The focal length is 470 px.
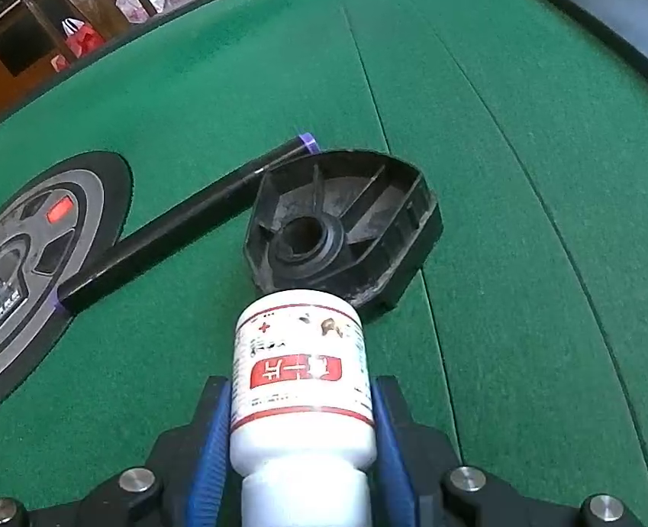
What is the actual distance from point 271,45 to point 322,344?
286mm

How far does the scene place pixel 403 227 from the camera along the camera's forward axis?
0.457 feet

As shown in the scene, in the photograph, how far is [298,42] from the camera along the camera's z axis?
12.15 inches

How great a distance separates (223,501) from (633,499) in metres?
0.114

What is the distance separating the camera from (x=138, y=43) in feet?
1.596

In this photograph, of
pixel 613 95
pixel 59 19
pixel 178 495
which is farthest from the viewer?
pixel 59 19

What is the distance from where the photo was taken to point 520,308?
132mm

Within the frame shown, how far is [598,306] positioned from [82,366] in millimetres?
198

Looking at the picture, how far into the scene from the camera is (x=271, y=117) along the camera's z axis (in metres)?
0.252

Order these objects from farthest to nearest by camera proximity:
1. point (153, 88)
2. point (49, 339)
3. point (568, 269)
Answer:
point (153, 88) → point (49, 339) → point (568, 269)

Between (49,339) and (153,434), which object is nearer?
(153,434)

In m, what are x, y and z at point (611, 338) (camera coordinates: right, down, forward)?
(0.082, 0.021, 0.115)

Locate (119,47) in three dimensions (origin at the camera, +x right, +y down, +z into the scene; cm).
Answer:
(-26.1, -27.9, 51.8)

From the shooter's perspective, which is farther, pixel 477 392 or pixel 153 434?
pixel 153 434

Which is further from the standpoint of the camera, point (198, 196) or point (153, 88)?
point (153, 88)

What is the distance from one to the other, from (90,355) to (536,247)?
0.596 feet

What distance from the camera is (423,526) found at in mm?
65

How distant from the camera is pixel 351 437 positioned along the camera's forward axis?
9.0 centimetres

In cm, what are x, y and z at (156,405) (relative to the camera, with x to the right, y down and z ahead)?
(-5.9, 5.1, 15.5)

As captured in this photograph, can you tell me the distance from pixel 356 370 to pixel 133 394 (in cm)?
10.2

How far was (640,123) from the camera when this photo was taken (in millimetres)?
158

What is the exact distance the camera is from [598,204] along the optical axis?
0.143m

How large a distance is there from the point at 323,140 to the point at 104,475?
0.174 m
